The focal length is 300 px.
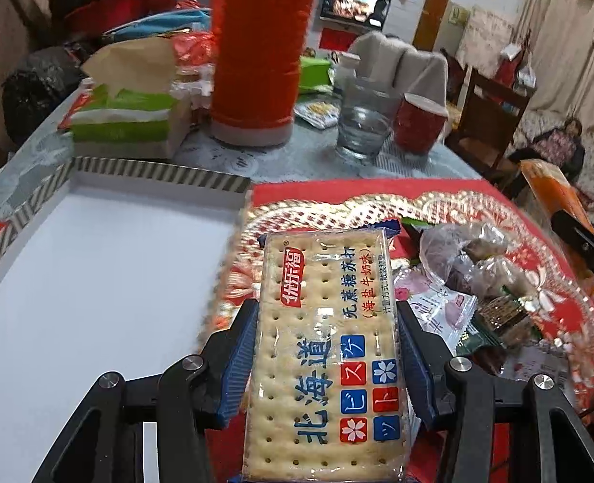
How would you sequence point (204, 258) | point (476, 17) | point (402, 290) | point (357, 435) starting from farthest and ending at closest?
point (476, 17), point (204, 258), point (402, 290), point (357, 435)

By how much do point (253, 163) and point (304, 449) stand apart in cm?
34.4

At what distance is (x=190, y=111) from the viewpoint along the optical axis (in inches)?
14.96

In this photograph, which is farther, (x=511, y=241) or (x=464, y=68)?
(x=464, y=68)

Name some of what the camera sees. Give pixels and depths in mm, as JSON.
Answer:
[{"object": "red cloth", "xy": [339, 197], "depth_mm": 333}, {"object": "tray", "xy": [89, 289], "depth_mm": 193}, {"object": "blue cracker pack", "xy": [327, 361], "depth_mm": 100}]

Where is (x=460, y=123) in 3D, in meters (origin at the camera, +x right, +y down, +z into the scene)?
(1.022, -0.753, 1.566)

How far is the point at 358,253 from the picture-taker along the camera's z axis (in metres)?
0.127

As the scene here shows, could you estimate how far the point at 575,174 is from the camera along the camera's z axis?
179.4cm

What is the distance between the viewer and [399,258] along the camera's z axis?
0.274 metres

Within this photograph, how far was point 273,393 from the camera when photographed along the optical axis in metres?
0.094

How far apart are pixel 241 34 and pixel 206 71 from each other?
10.4 cm

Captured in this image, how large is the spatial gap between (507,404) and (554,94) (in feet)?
12.343

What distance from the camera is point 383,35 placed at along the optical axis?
0.787 metres

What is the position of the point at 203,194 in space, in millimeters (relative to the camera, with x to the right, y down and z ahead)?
(-93, -45, 280)

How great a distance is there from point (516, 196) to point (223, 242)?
2.665 metres

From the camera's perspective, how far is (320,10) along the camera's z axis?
87.41 inches

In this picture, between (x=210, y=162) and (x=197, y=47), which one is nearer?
(x=210, y=162)

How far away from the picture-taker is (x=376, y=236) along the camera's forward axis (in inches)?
5.13
